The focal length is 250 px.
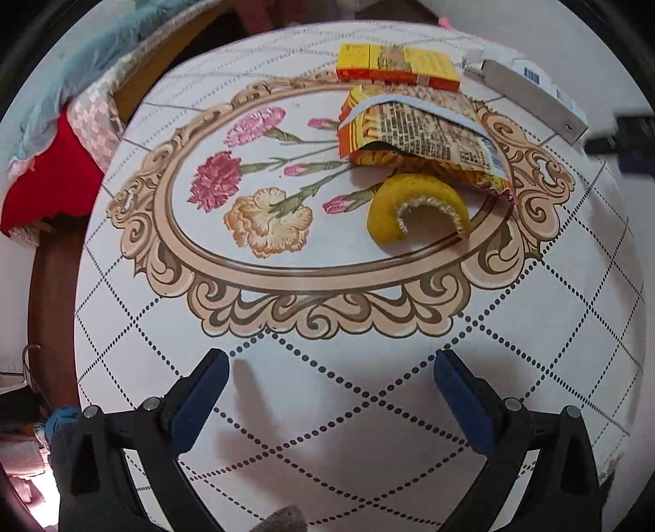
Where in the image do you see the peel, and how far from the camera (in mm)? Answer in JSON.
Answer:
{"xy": [414, 201], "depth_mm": 110}

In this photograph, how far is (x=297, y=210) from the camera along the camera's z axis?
5.49 inches

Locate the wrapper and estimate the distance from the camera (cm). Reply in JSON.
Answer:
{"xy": [421, 135], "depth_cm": 11.0}

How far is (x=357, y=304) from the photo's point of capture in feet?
0.412

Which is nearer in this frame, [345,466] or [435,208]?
[345,466]

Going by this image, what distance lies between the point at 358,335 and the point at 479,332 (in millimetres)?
66

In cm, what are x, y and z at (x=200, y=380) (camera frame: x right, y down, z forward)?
(-4.9, 3.8, 8.0)

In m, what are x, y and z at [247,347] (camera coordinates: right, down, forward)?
(-0.045, 0.037, 0.127)

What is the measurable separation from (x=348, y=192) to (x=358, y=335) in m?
0.079

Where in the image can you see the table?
[573, 327]

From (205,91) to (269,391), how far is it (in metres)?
0.279

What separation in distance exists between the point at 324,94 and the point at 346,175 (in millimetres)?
87

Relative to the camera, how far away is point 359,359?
120 millimetres

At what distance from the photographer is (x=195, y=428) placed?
0.220 feet

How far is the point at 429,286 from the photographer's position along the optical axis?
0.405 feet

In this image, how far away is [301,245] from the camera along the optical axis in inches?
5.31

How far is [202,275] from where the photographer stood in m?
0.138

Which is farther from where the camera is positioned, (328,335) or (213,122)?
(213,122)

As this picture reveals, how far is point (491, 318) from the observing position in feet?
0.381

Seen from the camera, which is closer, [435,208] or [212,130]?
[435,208]
